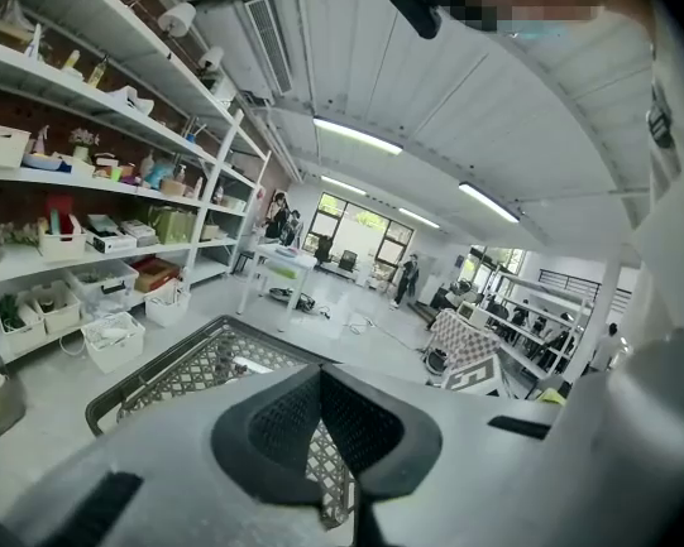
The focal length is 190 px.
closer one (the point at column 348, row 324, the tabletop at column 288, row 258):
tabletop at column 288, row 258
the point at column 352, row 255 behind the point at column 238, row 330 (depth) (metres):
4.56
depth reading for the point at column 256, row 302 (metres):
2.32
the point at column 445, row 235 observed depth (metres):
5.31
